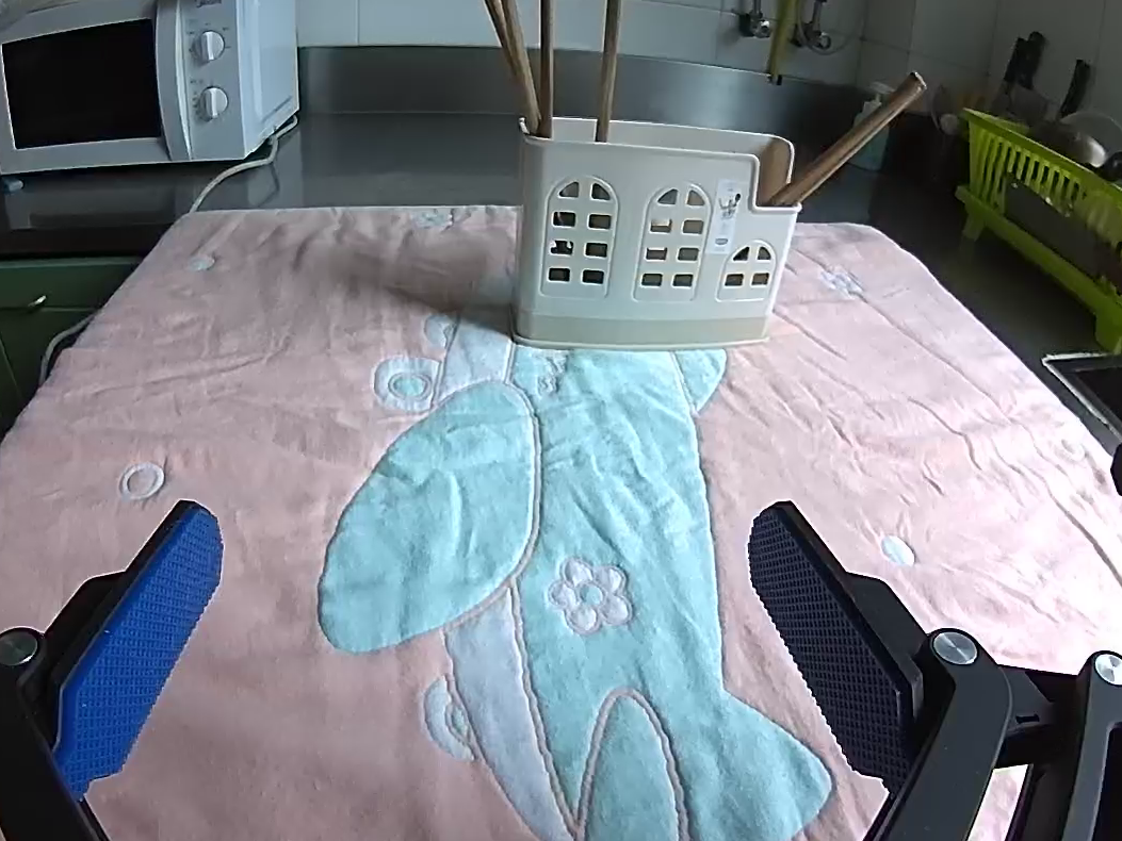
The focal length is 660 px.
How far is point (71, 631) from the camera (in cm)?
6.9
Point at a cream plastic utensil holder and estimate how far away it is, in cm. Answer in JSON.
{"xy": [648, 242], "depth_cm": 41.4}
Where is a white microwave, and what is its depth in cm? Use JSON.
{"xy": [180, 73], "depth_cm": 73.5}
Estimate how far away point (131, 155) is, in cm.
80.0
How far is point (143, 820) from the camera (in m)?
0.161
